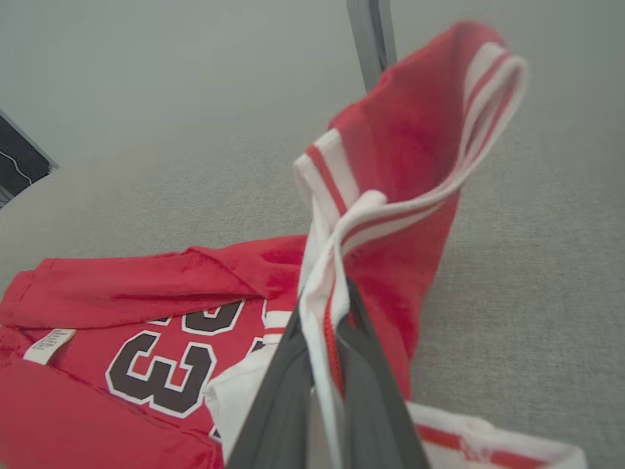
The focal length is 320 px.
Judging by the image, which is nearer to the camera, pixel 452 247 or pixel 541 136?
pixel 452 247

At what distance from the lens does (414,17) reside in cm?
56.5

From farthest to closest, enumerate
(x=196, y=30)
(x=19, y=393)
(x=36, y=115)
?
(x=36, y=115)
(x=196, y=30)
(x=19, y=393)

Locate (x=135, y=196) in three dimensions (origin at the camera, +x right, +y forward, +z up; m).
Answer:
(-0.210, 0.389, 0.045)

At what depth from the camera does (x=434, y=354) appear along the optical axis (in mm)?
152

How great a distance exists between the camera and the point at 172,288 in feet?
0.709

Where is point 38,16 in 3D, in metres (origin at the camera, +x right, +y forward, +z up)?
(-0.593, 0.712, 0.471)

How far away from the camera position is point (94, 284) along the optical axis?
0.242 m

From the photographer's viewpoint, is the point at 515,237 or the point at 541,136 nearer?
the point at 515,237

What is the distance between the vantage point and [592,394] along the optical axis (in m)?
0.120

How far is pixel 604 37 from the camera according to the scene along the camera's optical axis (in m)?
0.504

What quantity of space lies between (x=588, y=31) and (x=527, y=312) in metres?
0.616

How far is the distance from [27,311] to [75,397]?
0.105 metres

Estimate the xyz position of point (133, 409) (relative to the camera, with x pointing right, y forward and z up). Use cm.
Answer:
(-10.5, 18.1, -10.2)

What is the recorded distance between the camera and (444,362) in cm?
14.8

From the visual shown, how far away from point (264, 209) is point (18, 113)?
42.66 inches

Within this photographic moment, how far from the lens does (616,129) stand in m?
0.213

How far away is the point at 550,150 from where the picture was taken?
0.218m

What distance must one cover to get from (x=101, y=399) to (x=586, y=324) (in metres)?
0.269

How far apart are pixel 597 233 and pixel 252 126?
363 mm

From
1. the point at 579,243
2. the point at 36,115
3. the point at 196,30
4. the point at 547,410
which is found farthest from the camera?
the point at 36,115

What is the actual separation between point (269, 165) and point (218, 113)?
54.4 centimetres

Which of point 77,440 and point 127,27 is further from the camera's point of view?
point 127,27
